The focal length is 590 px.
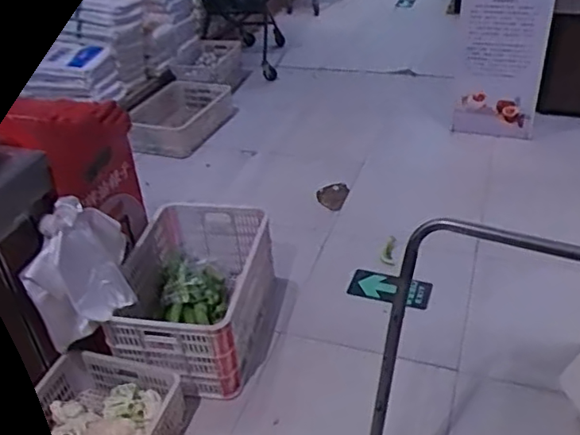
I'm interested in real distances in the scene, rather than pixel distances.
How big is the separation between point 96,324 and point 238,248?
0.566m

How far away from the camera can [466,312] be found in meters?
1.946

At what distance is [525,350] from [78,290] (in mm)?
1326

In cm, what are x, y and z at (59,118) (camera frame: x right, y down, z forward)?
(-63.0, -27.1, 161.1)

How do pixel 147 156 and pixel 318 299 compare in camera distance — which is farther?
pixel 147 156

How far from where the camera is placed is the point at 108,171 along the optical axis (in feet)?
5.602

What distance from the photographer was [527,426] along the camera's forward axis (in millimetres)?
1619

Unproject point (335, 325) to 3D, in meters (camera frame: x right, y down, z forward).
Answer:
(0.152, 0.359, 1.957)

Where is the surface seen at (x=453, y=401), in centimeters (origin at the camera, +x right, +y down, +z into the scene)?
(48.1, 54.2, 173.1)

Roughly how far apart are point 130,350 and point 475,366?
1.036 metres

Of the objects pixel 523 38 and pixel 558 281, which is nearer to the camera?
pixel 558 281

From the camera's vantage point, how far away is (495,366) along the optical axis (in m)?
1.796

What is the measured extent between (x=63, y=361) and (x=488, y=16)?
7.186ft

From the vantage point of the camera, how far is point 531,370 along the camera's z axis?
5.753 ft

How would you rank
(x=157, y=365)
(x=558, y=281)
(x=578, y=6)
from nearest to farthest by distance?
(x=157, y=365) → (x=558, y=281) → (x=578, y=6)

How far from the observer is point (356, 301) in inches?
79.44

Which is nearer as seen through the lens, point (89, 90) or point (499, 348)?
point (499, 348)

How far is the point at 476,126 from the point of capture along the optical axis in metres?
2.752

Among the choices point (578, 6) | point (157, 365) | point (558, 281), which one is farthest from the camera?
point (578, 6)

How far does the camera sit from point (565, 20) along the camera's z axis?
2597mm

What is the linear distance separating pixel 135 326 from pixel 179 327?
0.416 feet

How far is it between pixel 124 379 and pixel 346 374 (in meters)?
0.681

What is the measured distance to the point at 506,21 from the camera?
256.0cm
